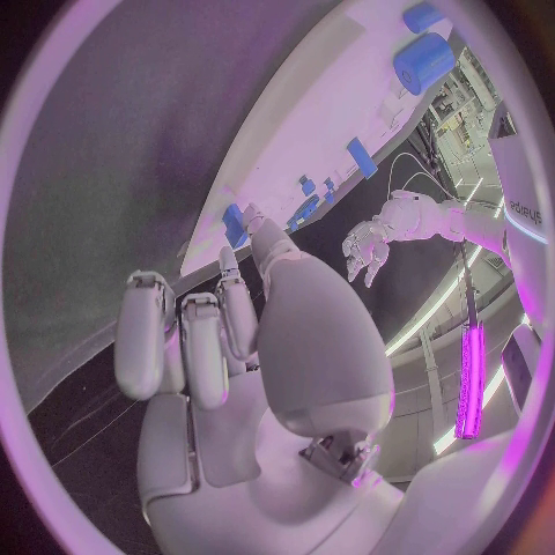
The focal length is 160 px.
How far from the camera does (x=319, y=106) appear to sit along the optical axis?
0.066 meters

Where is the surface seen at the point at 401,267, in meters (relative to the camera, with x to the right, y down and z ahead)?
(1.024, -0.055, 0.995)

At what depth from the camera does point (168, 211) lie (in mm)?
84

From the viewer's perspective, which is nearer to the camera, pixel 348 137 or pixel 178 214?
pixel 178 214

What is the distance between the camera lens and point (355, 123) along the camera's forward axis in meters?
0.102

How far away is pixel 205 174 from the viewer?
0.273ft

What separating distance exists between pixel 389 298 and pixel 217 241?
137.7cm

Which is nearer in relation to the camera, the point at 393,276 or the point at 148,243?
the point at 148,243

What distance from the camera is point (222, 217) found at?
0.132 metres

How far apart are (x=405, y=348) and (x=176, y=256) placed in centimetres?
318.1

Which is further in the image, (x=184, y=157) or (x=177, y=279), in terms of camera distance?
(x=177, y=279)

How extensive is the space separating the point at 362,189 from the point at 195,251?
0.835 m

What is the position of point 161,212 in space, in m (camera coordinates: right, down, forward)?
(-0.070, -0.032, 0.080)

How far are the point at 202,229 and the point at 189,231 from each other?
0.041 ft

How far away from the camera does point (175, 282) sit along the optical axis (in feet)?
0.583

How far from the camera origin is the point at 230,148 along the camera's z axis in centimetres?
7.9

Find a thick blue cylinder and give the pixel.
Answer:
(422,60)

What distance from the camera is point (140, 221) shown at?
0.232 feet
